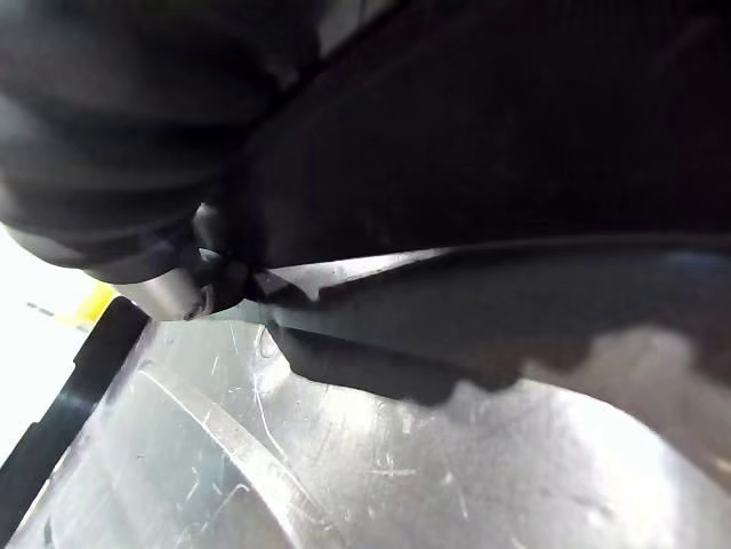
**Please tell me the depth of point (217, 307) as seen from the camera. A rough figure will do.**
10 centimetres

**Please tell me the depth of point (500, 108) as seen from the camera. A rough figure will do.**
7 centimetres

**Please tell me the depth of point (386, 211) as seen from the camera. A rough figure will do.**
9 centimetres

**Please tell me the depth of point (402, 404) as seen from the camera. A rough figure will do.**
7 centimetres

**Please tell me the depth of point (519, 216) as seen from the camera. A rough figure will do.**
7 centimetres

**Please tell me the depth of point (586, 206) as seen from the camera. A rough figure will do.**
6 centimetres

